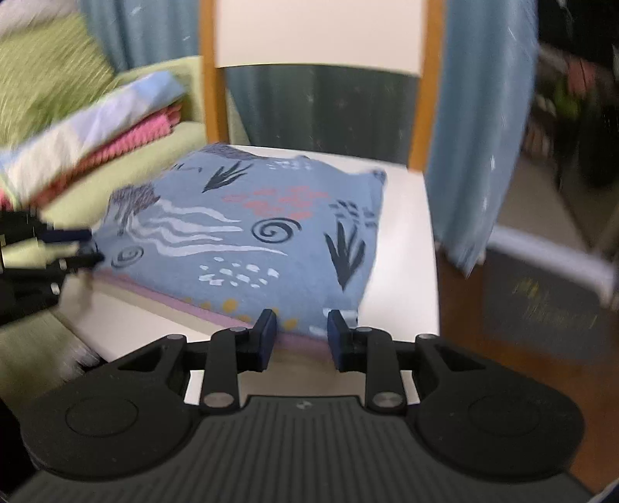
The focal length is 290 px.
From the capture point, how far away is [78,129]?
391mm

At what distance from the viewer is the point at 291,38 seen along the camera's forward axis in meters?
0.391

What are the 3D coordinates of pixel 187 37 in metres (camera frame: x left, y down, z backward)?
(0.373, -0.676, -0.648)

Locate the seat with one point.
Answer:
(402, 240)

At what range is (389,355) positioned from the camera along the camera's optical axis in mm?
80

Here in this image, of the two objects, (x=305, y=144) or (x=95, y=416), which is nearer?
(x=95, y=416)

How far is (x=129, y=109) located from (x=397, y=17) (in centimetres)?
54.4

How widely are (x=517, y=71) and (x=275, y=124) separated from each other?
0.724 meters

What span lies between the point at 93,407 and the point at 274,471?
0.142 ft

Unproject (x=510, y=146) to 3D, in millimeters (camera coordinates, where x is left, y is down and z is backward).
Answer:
(-606, -332, -675)

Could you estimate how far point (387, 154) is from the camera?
71.5 centimetres

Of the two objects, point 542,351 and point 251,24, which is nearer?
point 251,24

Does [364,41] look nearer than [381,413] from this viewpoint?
No

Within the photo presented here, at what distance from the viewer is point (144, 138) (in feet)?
1.822

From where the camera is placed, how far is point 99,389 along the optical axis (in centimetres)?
5.3

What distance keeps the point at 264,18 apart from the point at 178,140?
356 millimetres

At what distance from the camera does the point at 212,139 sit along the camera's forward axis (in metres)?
0.526

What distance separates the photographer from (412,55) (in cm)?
36.0
